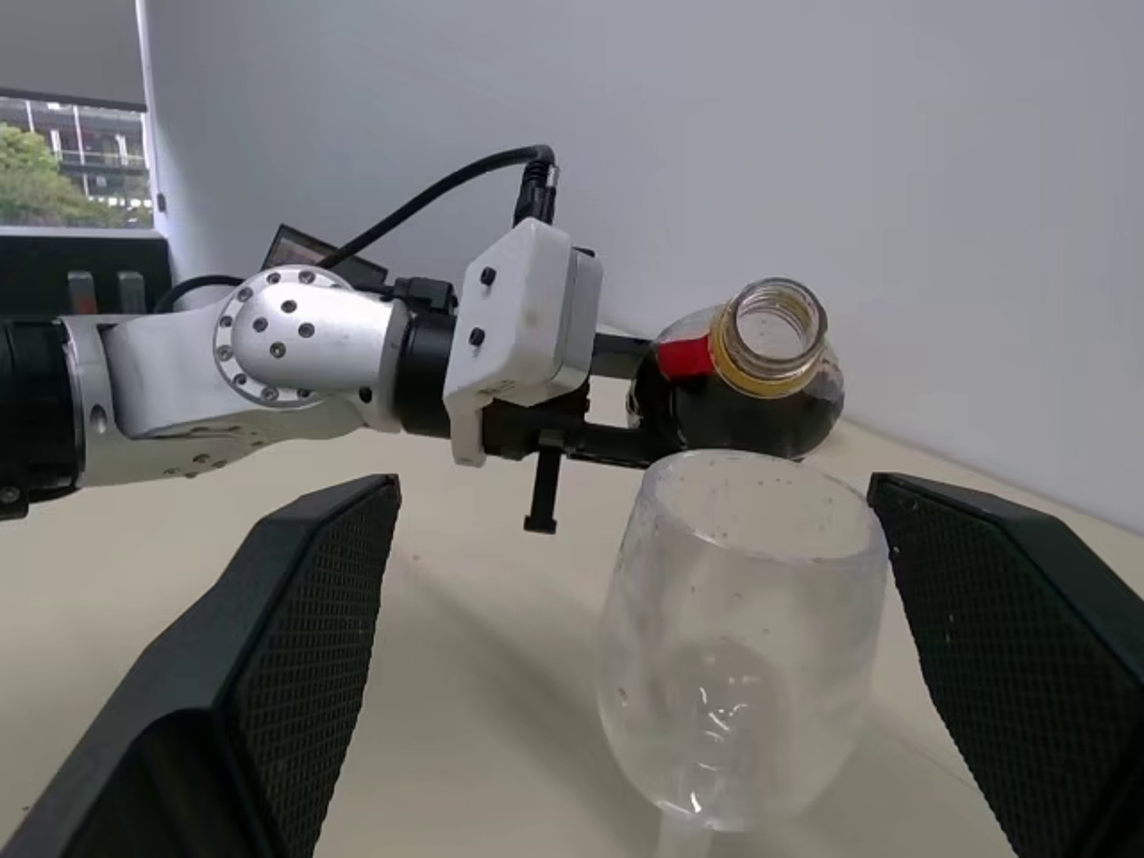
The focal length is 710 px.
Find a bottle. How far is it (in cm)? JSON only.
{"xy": [744, 374], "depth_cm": 20.0}
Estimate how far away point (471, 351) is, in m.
0.21
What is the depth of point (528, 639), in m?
0.38
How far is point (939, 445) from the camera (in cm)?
67.9
